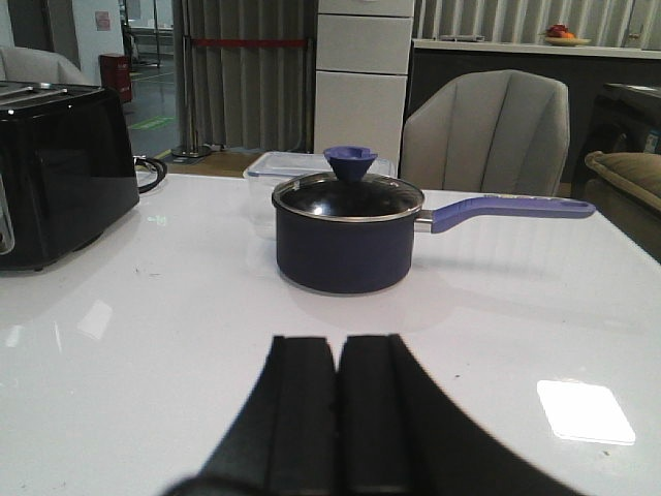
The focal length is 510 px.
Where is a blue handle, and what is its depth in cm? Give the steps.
Position in the image: (506, 207)
Endpoints: (431, 217), (585, 202)
Size in pixels = sqrt((585 - 431)^2 + (217 - 202)^2) = 155 px
Actual size ≈ 16.5 cm
Distance from the camera = focal length * actual size / size in pixels = 510 * 16.5 / 155 = 54.3 cm
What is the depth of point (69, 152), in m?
0.579
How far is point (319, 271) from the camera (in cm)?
54.2
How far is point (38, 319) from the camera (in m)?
0.482
